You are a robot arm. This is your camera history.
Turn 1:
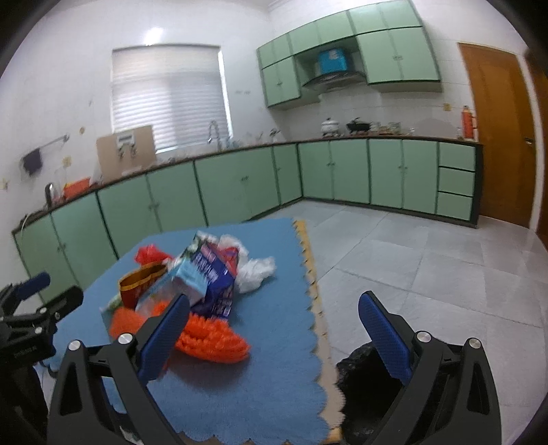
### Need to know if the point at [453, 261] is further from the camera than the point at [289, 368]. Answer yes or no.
Yes

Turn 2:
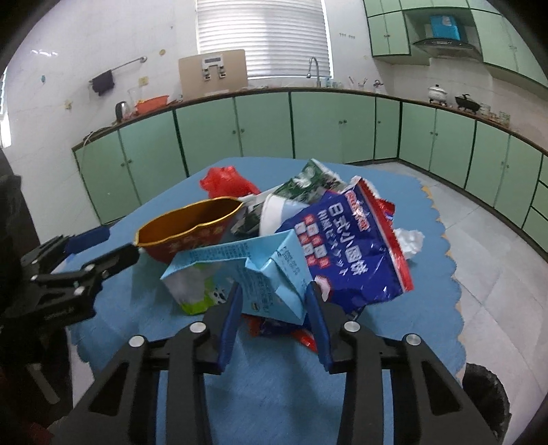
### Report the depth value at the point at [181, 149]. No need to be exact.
4 feet

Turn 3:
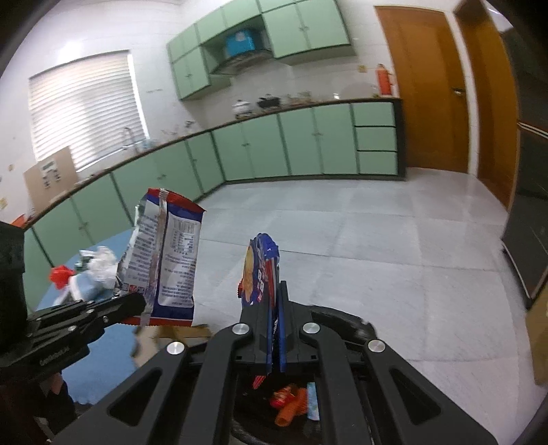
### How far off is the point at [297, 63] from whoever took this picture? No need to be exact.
6 feet

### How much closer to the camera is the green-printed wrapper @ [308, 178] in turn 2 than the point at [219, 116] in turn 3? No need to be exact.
8 feet

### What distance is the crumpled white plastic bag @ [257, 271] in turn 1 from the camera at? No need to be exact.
1 foot

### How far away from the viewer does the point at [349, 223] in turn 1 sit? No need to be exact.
6 feet

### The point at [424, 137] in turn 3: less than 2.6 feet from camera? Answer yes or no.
No

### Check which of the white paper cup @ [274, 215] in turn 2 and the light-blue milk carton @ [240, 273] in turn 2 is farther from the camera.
The white paper cup

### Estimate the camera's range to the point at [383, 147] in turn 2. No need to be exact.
6 feet

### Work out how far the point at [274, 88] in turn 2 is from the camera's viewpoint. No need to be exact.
4 feet

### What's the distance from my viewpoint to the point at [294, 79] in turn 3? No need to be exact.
7 feet

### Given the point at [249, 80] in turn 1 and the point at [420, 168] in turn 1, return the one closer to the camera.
The point at [420, 168] in turn 1

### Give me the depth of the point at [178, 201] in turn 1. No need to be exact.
5 feet

